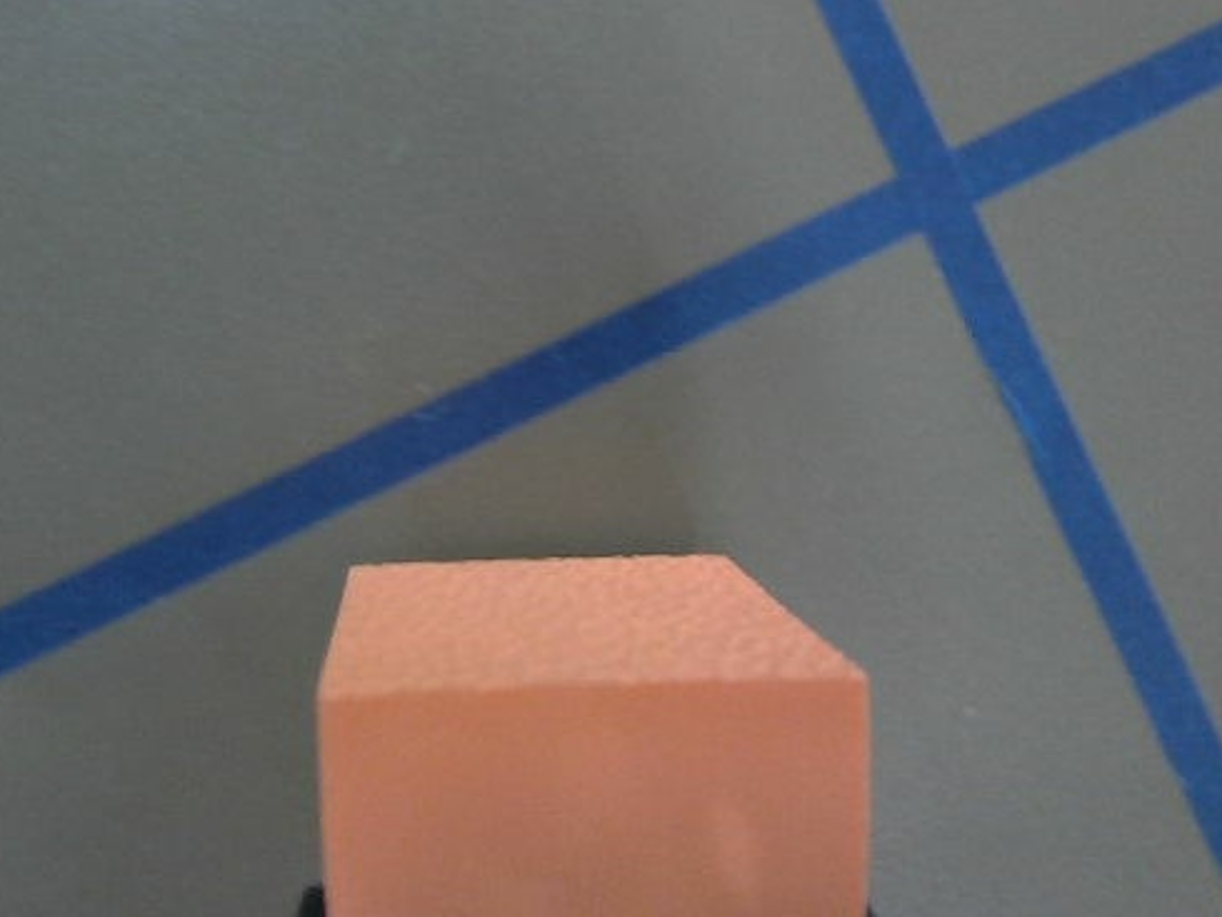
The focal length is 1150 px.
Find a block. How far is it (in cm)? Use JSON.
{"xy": [563, 735], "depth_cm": 13.2}
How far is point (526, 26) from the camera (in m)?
0.216
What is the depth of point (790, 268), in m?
0.214
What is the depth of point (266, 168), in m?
0.215
